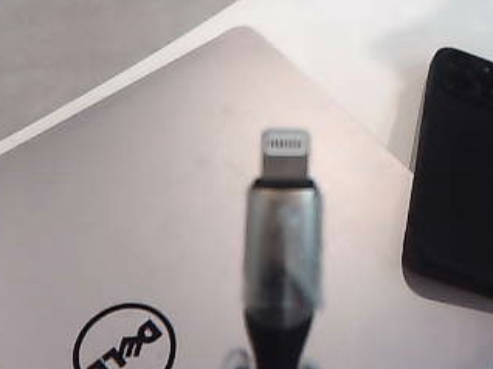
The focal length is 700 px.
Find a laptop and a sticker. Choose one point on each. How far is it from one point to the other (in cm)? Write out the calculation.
Laptop: at (79, 261), depth ≈ 30.7 cm
Sticker: at (124, 349), depth ≈ 28.9 cm
Offset in the image plane ≈ 4.1 cm
Depth offset = 30.7 - 28.9 = 1.8 cm
Total distance = √(offset in the image plane² + depth offset²) = √(4.1² + 1.8²) = 4.5 cm
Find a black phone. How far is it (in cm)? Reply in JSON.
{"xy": [486, 234], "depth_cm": 34.3}
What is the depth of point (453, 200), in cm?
35.2
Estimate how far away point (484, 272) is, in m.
0.327
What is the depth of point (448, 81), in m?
0.414
